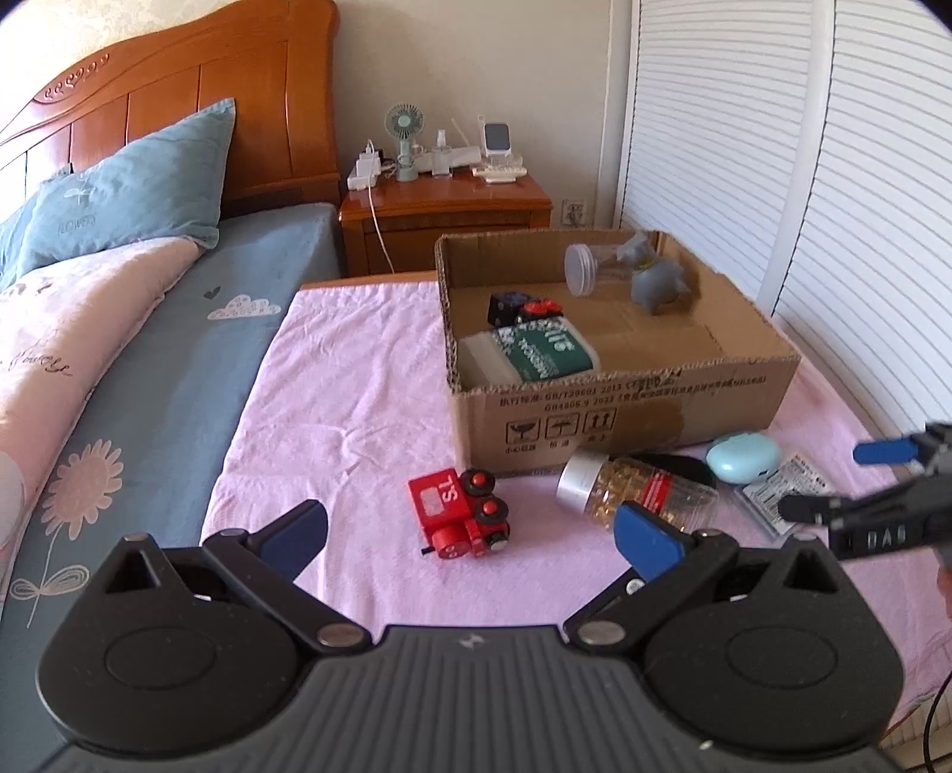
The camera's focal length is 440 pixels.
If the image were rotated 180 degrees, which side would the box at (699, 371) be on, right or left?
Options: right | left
left
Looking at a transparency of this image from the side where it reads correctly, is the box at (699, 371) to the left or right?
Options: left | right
right
